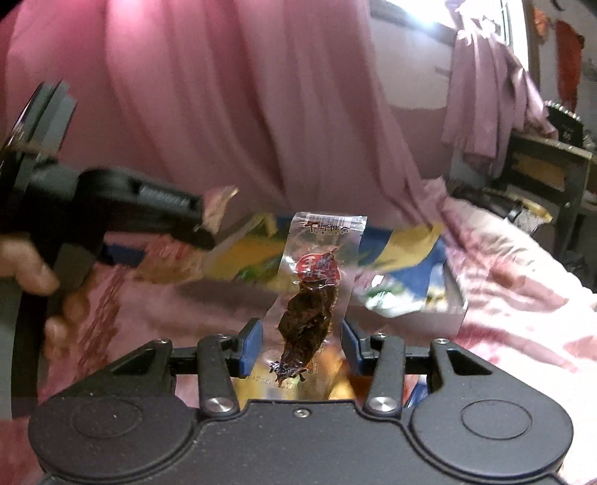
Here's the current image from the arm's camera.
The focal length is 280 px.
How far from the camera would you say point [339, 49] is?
The camera is 0.464 metres from point [339, 49].

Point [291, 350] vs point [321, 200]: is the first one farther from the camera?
no

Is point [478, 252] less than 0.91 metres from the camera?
yes

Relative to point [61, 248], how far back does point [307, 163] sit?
by 0.453 metres

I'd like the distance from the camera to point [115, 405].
It's roughly 0.048 metres from the lens.

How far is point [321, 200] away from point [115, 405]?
~0.599 metres

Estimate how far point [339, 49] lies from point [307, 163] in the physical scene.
Straight line: 0.269 metres.

